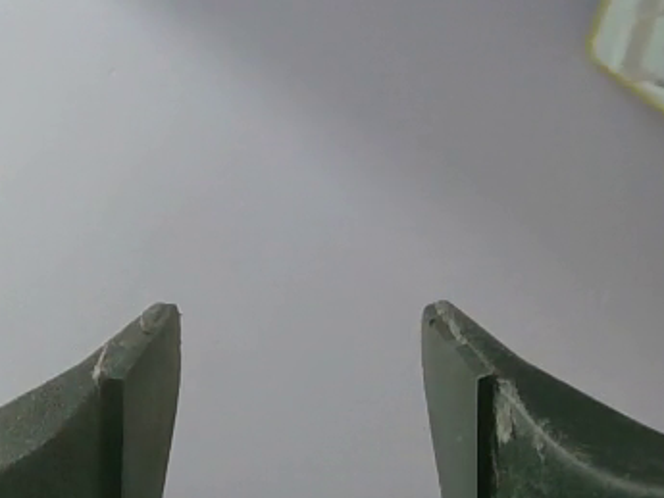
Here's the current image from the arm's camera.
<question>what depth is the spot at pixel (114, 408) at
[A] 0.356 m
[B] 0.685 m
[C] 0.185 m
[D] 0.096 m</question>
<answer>[D] 0.096 m</answer>
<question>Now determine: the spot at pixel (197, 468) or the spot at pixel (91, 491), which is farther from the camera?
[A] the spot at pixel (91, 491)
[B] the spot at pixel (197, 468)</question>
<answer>[B] the spot at pixel (197, 468)</answer>
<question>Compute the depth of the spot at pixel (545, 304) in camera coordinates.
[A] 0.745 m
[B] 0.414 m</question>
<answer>[A] 0.745 m</answer>
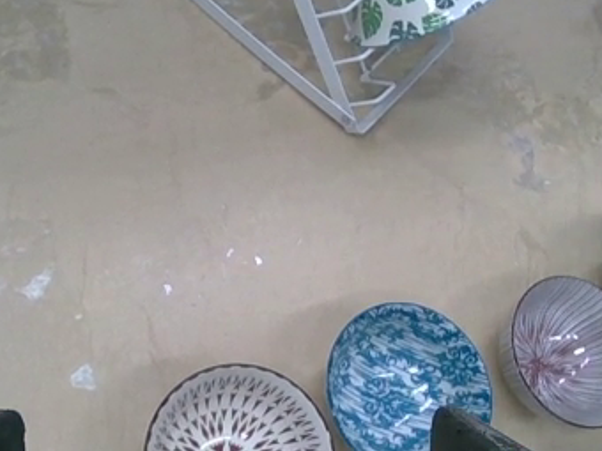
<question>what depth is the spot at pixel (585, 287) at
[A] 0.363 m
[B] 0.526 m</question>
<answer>[B] 0.526 m</answer>
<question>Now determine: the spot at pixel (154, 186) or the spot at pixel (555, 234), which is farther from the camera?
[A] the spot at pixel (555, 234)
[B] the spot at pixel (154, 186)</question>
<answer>[A] the spot at pixel (555, 234)</answer>
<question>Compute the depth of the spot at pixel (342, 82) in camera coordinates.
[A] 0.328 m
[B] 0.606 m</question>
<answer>[B] 0.606 m</answer>
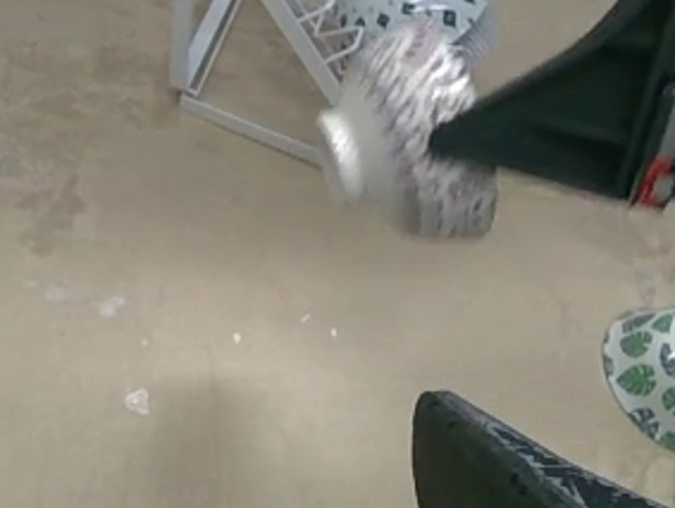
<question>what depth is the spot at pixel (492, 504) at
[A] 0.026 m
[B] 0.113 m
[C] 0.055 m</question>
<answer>[B] 0.113 m</answer>
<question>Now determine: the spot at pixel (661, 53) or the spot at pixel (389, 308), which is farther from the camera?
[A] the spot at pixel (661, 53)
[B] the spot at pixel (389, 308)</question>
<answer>[B] the spot at pixel (389, 308)</answer>
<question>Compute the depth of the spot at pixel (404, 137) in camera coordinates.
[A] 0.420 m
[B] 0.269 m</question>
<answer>[A] 0.420 m</answer>
